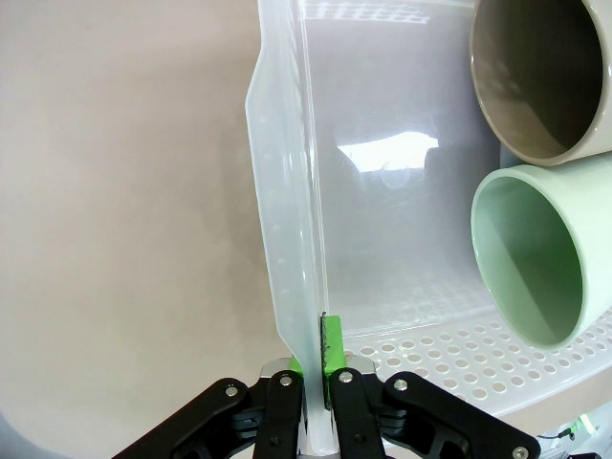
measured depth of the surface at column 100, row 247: 0.18 m
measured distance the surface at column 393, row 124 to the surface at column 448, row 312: 0.13 m
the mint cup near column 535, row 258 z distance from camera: 0.16 m
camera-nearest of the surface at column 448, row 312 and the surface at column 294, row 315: The surface at column 294, row 315
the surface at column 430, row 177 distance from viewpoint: 0.18 m
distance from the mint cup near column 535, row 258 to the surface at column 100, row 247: 0.25 m
